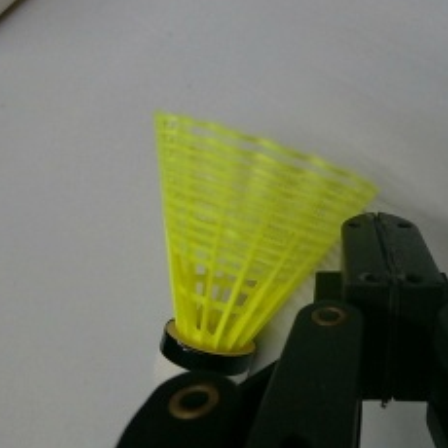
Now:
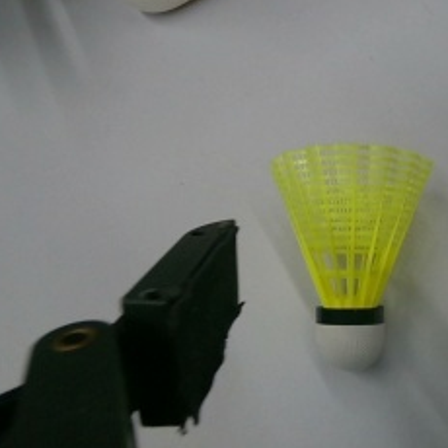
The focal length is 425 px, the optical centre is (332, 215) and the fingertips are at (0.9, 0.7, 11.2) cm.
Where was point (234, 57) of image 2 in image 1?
[37, 71]
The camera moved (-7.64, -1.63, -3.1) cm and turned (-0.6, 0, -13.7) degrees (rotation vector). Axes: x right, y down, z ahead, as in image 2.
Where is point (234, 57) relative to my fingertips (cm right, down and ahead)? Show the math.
In image 1: (37, 71)
Lens distortion: small
Corrected for the turn = (37, 71) rotated by (0.6, 0, 13.7) degrees = (79, 0)
Shift in x = 79 - 234 = -155 px
Pixels from centre = 79 - 332 = -253 px
Depth = (focal length * move right - pixels from centre * move ahead) / shift = (425 * (-7.64) - (-253) * (-3.1)) / (-155) = (-3247 - 784.3) / (-155) = -4031.3 / (-155) = 26.0 cm
Right of the camera = (x - centre x) * depth / focal length = (234 - 332) * 26.0 / 425 = -6.0 cm
Down from the camera = (y - centre y) * depth / focal length = (57 - 215) * 26.0 / 425 = -9.7 cm
Offset = (right, down, depth) - fingertips = (-6.0, -9.7, 26.0) - (0.9, 0.7, 11.2) = (-6.9, -10.4, 14.8) cm
Would the fingertips close on that exact spot? no
